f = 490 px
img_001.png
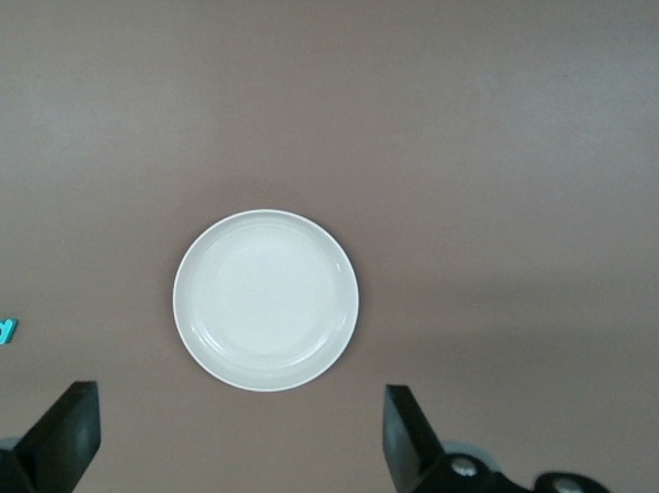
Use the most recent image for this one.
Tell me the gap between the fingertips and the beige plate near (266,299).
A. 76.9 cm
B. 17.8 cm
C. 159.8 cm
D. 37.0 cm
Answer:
D. 37.0 cm
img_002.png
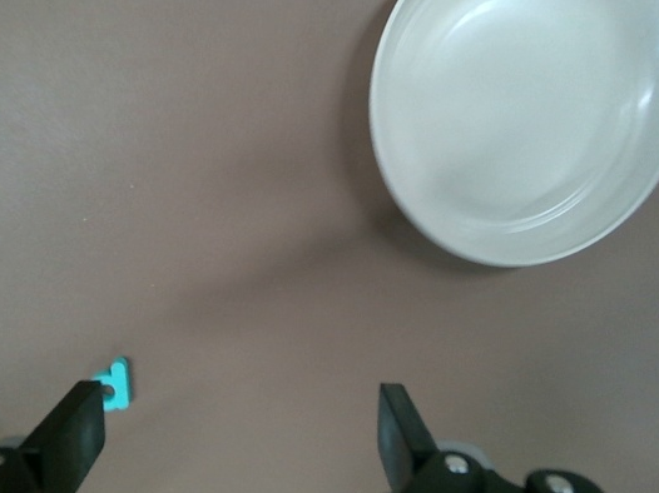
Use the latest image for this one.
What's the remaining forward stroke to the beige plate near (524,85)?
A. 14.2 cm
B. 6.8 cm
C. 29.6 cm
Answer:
A. 14.2 cm
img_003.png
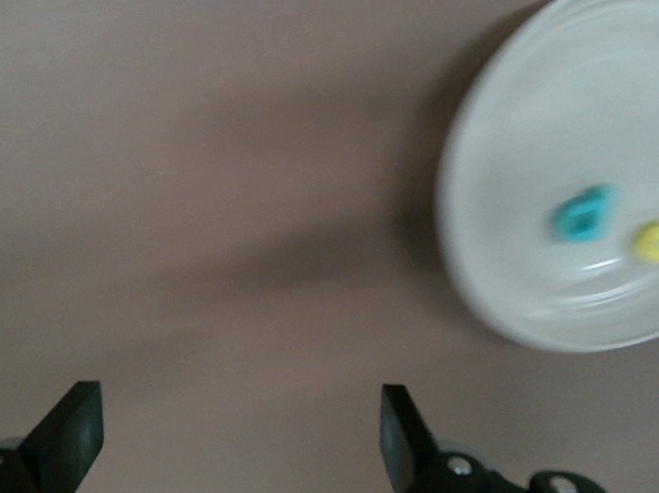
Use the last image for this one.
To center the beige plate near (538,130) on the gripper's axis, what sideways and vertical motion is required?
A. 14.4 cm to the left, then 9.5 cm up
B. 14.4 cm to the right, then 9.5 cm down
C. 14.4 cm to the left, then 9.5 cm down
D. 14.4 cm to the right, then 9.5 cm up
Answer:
D. 14.4 cm to the right, then 9.5 cm up
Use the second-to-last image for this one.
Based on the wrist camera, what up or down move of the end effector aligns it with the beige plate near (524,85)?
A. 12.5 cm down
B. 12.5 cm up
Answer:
B. 12.5 cm up
